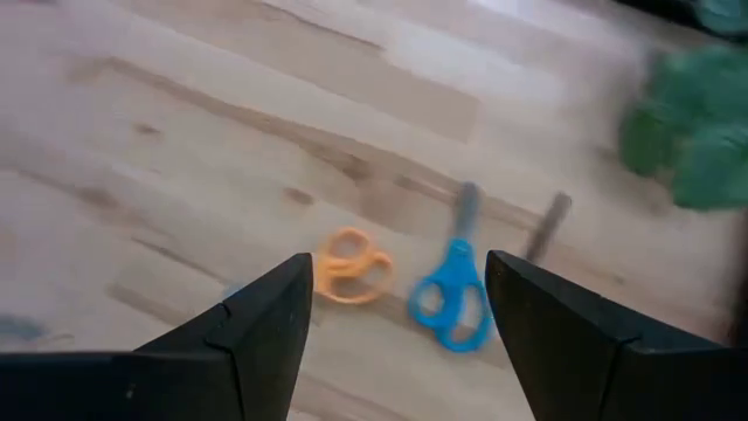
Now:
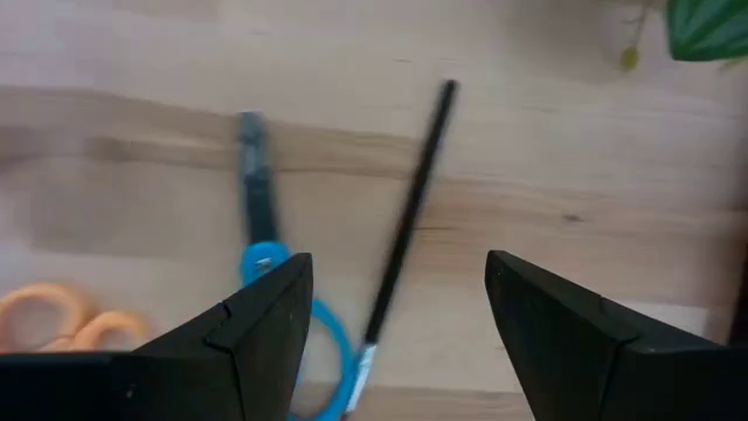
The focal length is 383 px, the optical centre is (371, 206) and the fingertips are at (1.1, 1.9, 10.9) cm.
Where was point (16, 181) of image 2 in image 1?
[362, 186]
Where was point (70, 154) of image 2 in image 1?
[386, 179]
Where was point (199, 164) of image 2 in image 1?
[439, 199]
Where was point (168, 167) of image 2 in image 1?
[426, 197]
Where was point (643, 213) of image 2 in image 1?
[660, 290]
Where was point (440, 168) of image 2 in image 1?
[555, 236]
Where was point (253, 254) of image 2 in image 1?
[456, 243]
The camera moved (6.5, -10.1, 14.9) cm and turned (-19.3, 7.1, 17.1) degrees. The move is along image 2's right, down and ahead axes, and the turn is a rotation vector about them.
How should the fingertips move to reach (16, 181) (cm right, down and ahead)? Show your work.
Match in image 1: (362, 186)
Lens distortion: small
With the camera's turn undone = (362, 186) rotated by (19.3, -7.1, -17.1) degrees = (285, 61)
Disparity in x = 285 − 16 = 269 px
Pixels from centre = 285 − 371 = -86 px
Depth = (focal length × move right − pixels from centre × move ahead) / disparity = (383 × 6.5 − (-86) × 14.9) / 269 = (2489.5 − (-1281.4)) / 269 = 3770.9 / 269 = 14.0 cm
Right of the camera ≈ -13.2 cm
Down from the camera ≈ -0.9 cm
From the fingertips = (right, down, depth) − fingertips = (-13.2, -0.9, 14.0) − (1.1, 1.9, 10.9) = (-14.3, -2.8, 3.1) cm
Would the fingertips close on that exact spot? no
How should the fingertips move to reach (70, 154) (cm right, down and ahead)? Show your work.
Match in image 1: (386, 179)
Lens distortion: small
With the camera's turn undone = (386, 179) rotated by (19.3, -7.1, -17.1) degrees = (308, 46)
Disparity in x = 308 − 70 = 238 px
Pixels from centre = 308 − 371 = -63 px
Depth = (focal length × move right − pixels from centre × move ahead) / disparity = (383 × 6.5 − (-63) × 14.9) / 238 = (2489.5 − (-938.7)) / 238 = 3428.2 / 238 = 14.4 cm
Right of the camera ≈ -11.5 cm
Down from the camera ≈ -2.0 cm
From the fingertips = (right, down, depth) − fingertips = (-11.5, -2.0, 14.4) − (1.1, 1.9, 10.9) = (-12.6, -3.9, 3.5) cm
Would the fingertips close on that exact spot? no
